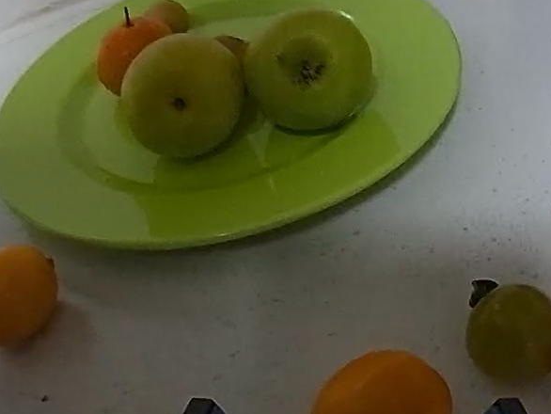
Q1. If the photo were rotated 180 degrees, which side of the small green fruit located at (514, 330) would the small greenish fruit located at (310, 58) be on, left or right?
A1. Right.

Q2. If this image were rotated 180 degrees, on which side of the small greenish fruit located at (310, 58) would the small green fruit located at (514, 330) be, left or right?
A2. Left.

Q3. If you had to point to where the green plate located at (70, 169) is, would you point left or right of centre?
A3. Left.

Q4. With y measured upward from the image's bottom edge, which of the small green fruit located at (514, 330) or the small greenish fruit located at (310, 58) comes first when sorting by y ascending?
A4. The small green fruit.

